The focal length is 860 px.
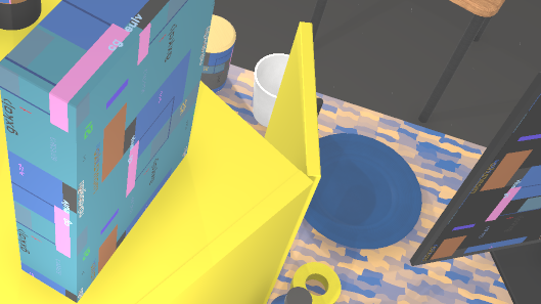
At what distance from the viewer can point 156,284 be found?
0.755 metres

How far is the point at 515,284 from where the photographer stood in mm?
1229

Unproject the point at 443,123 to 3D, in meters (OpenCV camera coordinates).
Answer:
(0.476, -0.080, 2.399)

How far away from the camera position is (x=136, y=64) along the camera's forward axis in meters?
0.563

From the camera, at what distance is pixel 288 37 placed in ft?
8.118

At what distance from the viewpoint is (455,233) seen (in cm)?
101.5

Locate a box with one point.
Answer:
(107,96)

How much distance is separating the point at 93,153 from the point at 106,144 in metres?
0.019

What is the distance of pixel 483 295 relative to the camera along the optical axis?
122.1 centimetres

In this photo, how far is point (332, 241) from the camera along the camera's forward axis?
1.225 meters

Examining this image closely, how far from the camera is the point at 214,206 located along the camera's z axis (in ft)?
2.652

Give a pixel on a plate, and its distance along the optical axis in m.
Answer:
(363,192), 1.274 m

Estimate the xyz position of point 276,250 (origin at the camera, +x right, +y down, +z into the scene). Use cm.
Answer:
(0.6, 10.5, 92.9)
